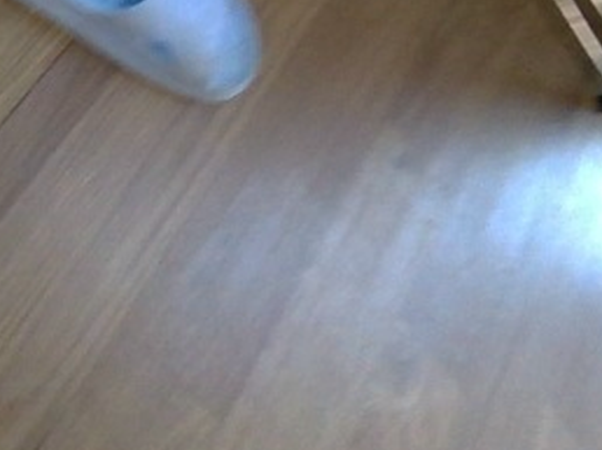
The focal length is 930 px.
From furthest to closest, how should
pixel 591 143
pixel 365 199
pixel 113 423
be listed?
pixel 591 143
pixel 365 199
pixel 113 423

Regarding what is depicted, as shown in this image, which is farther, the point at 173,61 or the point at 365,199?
the point at 365,199

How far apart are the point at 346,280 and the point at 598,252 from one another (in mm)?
385

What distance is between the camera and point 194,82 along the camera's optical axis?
2.025 ft

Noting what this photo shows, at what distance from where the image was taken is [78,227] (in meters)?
0.568

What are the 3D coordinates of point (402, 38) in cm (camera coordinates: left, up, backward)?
(-8.7, 16.3, -82.2)

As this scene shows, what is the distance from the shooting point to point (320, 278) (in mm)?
713

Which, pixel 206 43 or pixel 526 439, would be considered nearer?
pixel 206 43

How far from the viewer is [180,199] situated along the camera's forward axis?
629 millimetres

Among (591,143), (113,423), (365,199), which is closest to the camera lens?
(113,423)

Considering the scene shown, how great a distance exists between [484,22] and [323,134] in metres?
0.275

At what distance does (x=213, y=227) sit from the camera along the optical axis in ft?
2.118

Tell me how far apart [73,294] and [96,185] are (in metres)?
0.072

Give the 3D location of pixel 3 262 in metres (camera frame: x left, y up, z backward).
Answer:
(0.173, -0.022, -0.528)

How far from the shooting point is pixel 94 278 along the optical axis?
57.2 centimetres

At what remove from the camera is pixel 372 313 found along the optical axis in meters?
0.749

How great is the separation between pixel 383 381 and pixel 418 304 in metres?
0.078

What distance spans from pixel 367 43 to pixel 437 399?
0.301 metres

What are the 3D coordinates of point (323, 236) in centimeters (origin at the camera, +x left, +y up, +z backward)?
(-1.5, -0.8, -72.0)

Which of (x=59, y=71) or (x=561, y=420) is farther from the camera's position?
(x=561, y=420)

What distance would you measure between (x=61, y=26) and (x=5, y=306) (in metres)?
0.180

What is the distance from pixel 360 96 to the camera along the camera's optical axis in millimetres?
770

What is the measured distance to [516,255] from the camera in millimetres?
900
